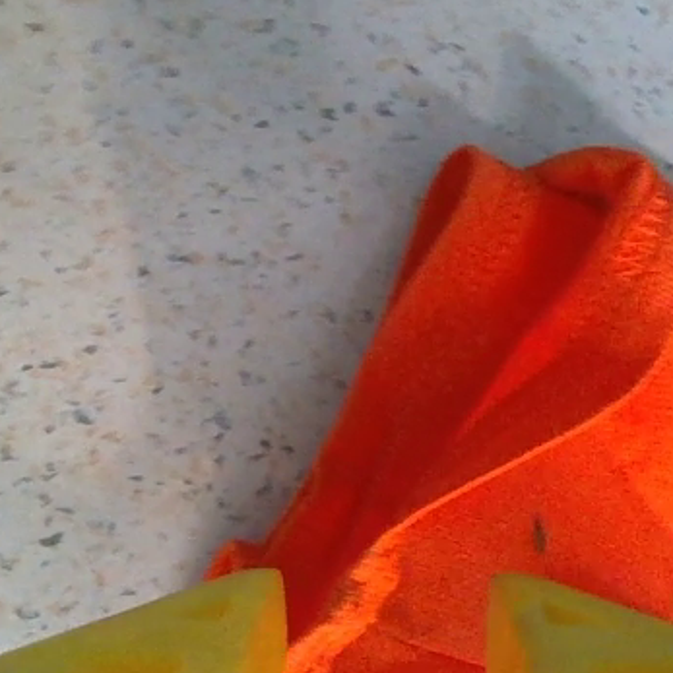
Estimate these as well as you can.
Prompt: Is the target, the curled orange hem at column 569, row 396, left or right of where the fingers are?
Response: With respect to the fingers, the curled orange hem at column 569, row 396 is located on the right.

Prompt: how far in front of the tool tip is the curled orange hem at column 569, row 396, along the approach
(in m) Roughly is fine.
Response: For the fingertips to be even with the curled orange hem at column 569, row 396, the arm must advance 0.05 m.

